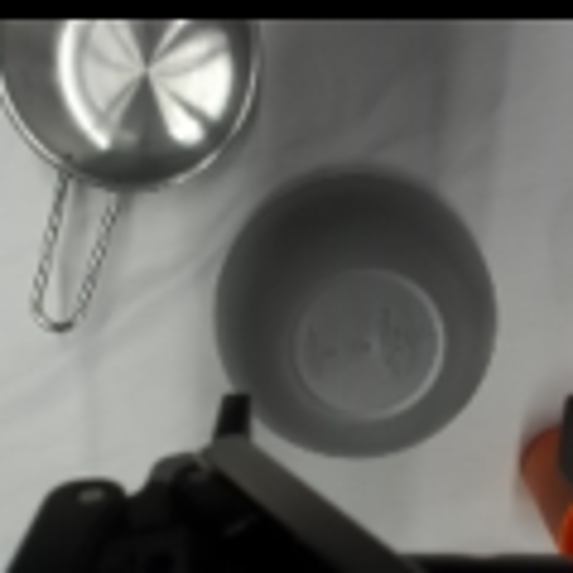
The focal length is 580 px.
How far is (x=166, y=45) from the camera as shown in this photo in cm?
34.2

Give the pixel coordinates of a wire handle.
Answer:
(74, 252)

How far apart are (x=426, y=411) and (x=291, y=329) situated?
0.302ft

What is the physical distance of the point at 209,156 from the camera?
31.8 cm

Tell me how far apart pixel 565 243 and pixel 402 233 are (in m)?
0.123

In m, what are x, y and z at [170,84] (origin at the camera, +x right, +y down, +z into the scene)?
(-0.066, -0.116, 0.344)

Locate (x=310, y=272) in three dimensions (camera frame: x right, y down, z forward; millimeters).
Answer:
(13, -8, 317)

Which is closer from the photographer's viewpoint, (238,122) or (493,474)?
(238,122)

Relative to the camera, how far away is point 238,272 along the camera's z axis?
0.349m

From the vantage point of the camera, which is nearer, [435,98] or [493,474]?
[435,98]

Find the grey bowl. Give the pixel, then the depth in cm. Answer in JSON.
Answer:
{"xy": [358, 315], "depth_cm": 31.5}

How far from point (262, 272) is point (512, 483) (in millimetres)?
232

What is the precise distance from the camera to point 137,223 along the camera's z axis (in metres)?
0.365

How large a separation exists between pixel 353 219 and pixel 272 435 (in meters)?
0.156

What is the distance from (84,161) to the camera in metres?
0.325

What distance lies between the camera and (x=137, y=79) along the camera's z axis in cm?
34.4

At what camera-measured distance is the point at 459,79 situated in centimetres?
35.6

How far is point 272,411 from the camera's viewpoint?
1.119ft
